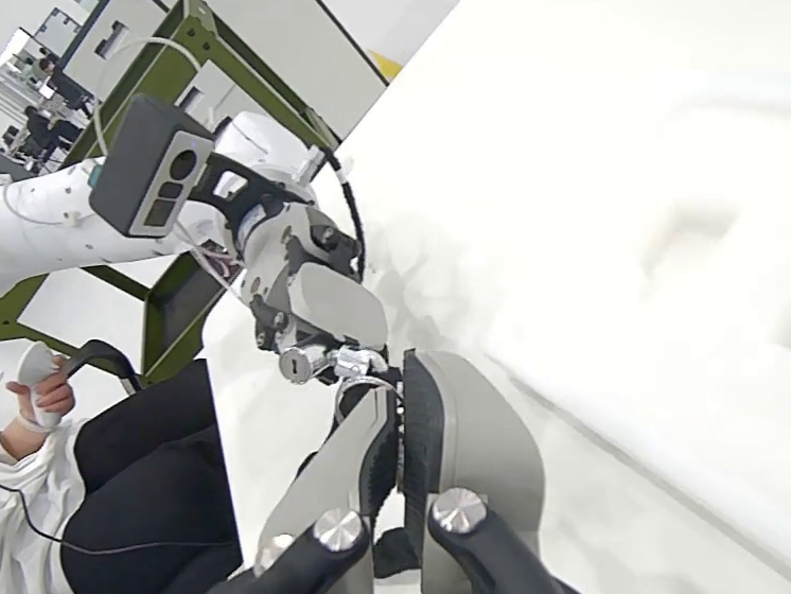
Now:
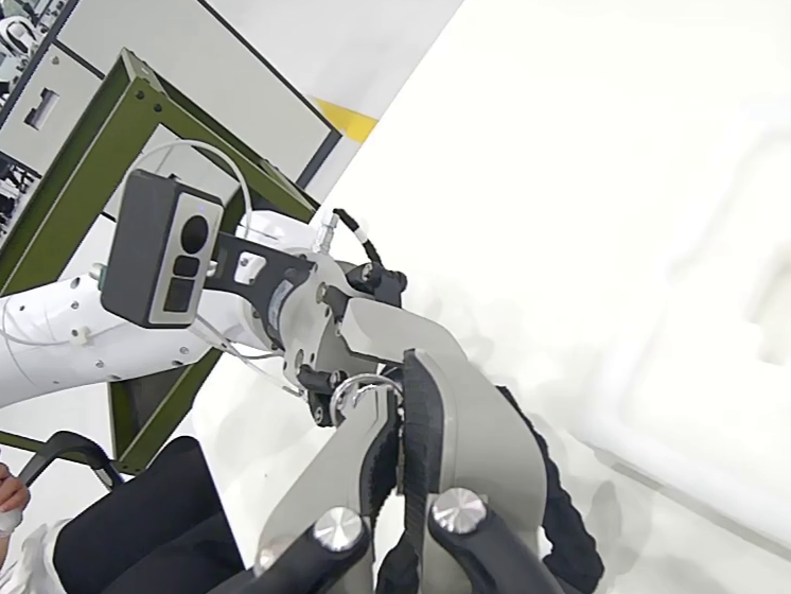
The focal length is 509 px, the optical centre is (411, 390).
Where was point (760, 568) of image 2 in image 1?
[614, 477]
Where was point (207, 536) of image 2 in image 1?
[202, 438]
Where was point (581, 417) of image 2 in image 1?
[489, 335]
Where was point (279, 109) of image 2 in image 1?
[337, 62]
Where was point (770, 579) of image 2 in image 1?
[619, 487]
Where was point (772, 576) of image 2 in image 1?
[621, 484]
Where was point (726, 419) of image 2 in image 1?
[597, 343]
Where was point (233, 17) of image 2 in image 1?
out of view
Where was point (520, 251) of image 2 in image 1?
[487, 200]
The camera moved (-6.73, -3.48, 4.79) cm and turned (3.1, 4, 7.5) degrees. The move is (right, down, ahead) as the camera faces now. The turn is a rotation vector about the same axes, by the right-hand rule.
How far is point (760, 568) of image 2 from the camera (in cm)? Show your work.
Match in image 1: (614, 477)
Lens distortion: too large to triangulate
Depth ≈ 22.7 cm
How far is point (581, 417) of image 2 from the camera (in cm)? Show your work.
Match in image 1: (489, 335)
Lens distortion: small
With the camera's turn undone = (489, 335) rotated by (-3.1, -4, -7.5) degrees = (447, 356)
Disparity in x = 447 − 581 = -134 px
Pixels from centre = 447 − 411 = 36 px
Depth = (focal length × move right − pixels from centre × move ahead) ÷ disparity = (509 × (-6.73) − 36 × 4.79) ÷ (-134) = (-3425.57 − 172.44) ÷ (-134) = -3598.01 ÷ (-134) = 26.9 cm
